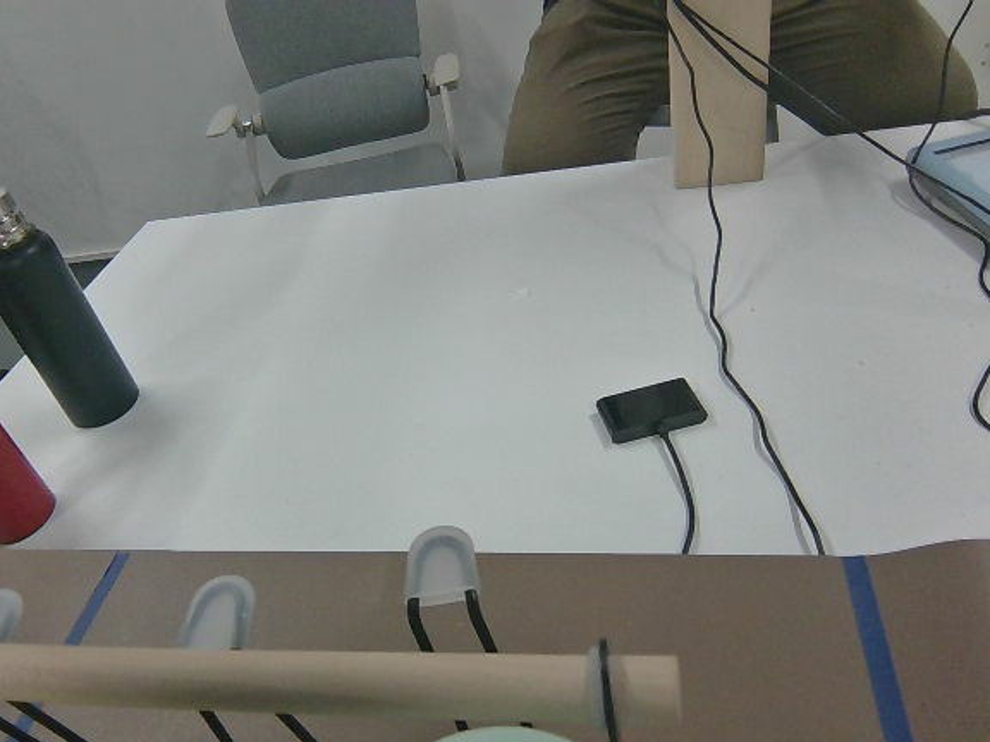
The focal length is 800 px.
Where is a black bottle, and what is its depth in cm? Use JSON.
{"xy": [14, 258], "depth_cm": 67.2}
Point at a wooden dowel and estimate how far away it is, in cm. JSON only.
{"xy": [437, 686], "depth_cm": 17.2}
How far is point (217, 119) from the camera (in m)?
1.876
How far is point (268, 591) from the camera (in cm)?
43.7
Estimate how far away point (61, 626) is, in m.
0.451
